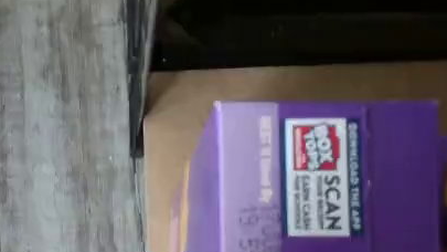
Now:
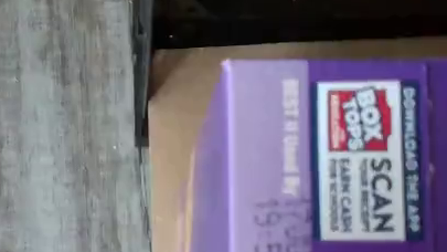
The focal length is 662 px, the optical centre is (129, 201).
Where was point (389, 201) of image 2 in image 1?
[338, 207]
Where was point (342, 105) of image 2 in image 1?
[303, 136]
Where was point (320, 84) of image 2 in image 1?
[287, 121]
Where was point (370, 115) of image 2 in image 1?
[324, 144]
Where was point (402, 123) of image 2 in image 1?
[347, 149]
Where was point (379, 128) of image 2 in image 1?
[330, 153]
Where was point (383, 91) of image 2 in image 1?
[333, 126]
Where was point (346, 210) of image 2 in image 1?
[306, 214]
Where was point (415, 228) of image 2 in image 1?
[357, 227]
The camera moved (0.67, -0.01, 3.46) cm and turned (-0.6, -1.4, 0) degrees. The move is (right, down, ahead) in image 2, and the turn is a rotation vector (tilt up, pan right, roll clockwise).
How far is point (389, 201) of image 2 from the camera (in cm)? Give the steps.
Match in image 1: (338, 207)
Lens distortion: small
Corrected for the turn = (338, 207) rotated by (0.6, 1.4, 0) degrees = (356, 200)
Shift in x = 356 − 389 = -33 px
Pixels from centre = 356 − 129 = 227 px
Depth = (focal length × move right − pixels from centre × move ahead) / shift = (662 × 0.67 − 227 × 3.46) / (-33) = (443.54 − 785.42) / (-33) = -341.88 / (-33) = 10.4 cm
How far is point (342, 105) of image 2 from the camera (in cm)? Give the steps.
Match in image 1: (303, 136)
Lens distortion: small
Corrected for the turn = (303, 136) rotated by (0.6, 1.4, 0) degrees = (321, 129)
Shift in y = 129 − 105 = 24 px
Pixels from centre = 129 − 201 = -72 px
Depth = (focal length × move down − pixels from centre × move ahead) / shift = (662 × (-0.01) − (-72) × 3.46) / 24 = (-6.62 − (-249.12)) / 24 = 242.5 / 24 = 10.1 cm
